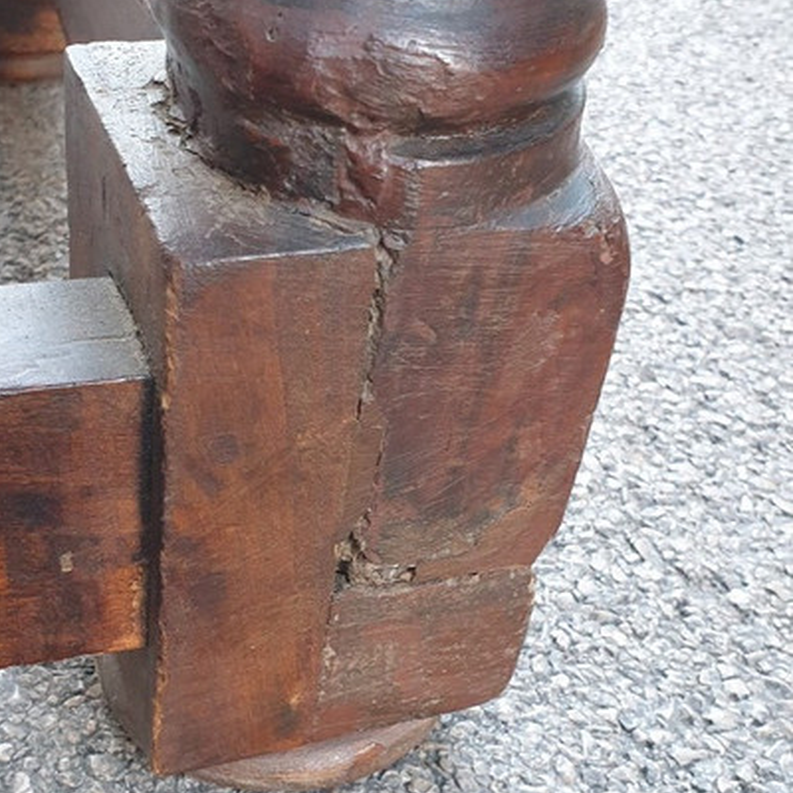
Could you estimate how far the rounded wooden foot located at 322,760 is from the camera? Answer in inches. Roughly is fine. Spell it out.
Twenty-one inches

